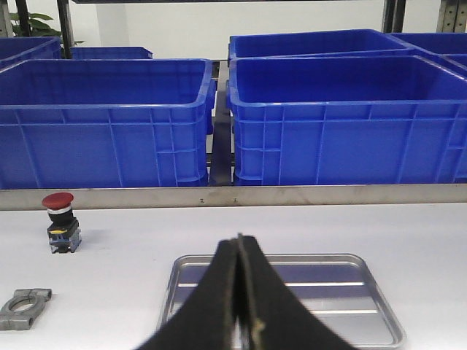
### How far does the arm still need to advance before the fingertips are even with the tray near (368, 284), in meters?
0.250 meters more.

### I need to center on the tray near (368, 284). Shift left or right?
Confirmed: right.

